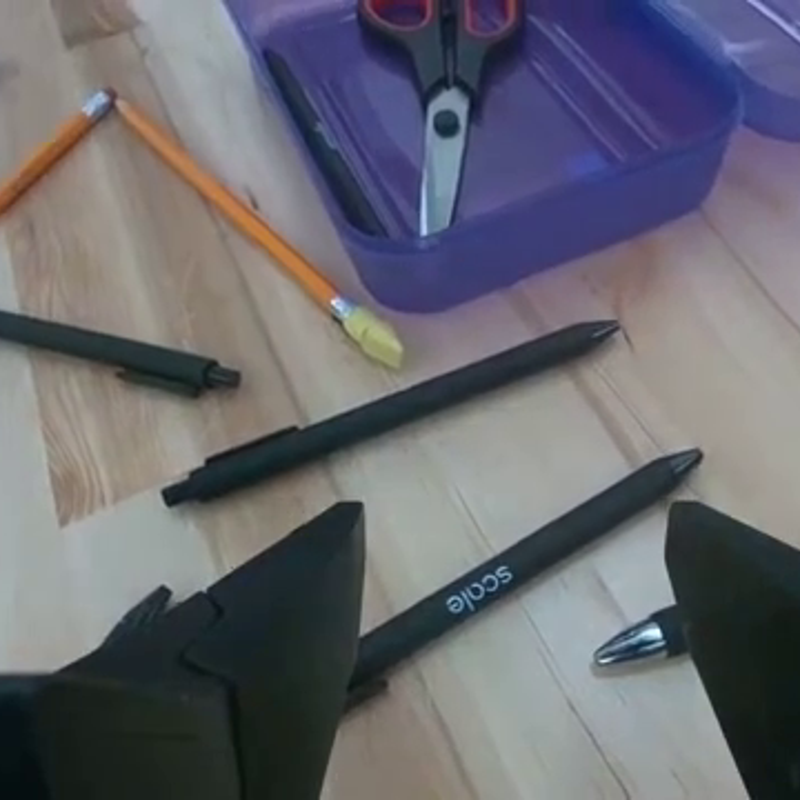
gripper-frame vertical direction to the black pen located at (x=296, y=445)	Down.
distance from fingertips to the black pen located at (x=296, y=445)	11.6cm.
